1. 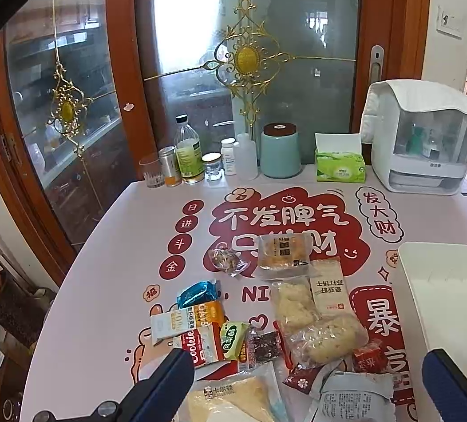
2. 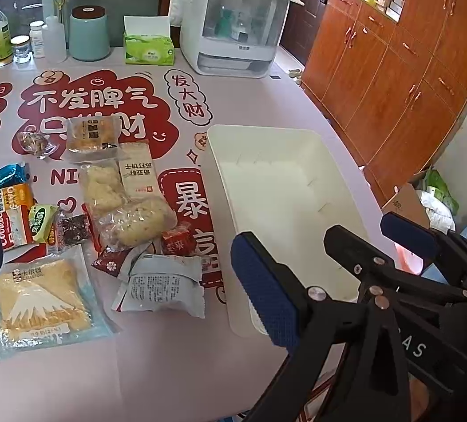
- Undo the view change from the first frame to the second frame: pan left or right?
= left
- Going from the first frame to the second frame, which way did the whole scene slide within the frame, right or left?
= left
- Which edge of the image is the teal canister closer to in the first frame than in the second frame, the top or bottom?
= bottom
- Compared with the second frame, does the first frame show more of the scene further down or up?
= up
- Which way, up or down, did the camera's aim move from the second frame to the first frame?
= up
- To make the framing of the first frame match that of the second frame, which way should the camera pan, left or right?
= right
